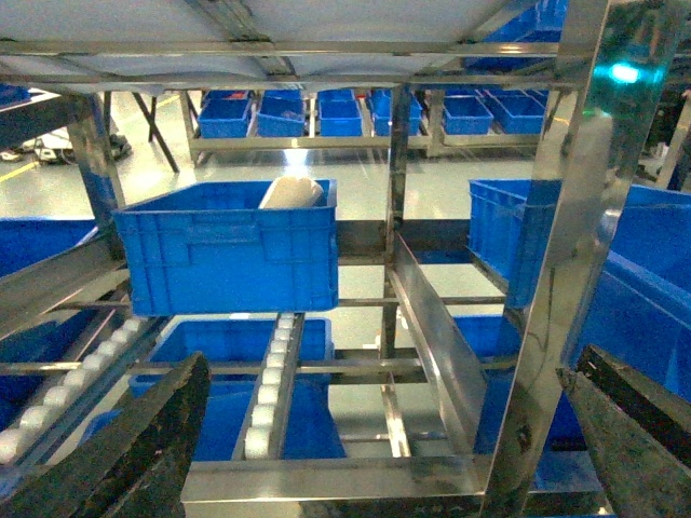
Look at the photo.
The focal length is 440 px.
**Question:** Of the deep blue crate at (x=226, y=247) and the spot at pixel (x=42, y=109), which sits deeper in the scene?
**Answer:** spot at pixel (x=42, y=109)

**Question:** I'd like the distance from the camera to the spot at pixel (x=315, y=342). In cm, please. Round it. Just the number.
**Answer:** 116

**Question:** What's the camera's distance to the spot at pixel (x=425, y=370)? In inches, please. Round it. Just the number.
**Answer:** 25

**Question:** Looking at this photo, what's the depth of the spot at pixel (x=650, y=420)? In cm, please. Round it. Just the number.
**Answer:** 8

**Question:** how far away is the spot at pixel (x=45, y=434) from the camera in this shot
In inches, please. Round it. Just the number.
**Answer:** 17

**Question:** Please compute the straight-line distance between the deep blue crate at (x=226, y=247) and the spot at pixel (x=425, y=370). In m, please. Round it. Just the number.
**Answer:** 0.34

